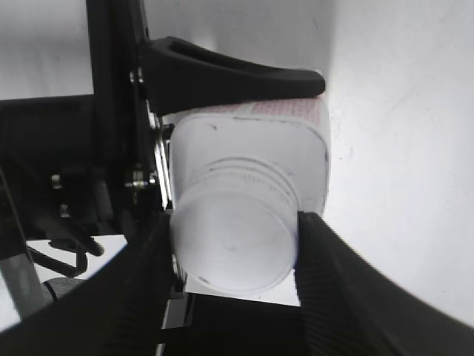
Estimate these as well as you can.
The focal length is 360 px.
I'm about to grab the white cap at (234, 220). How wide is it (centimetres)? About 3.6 centimetres.
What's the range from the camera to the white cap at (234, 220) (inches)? About 4.0 inches.
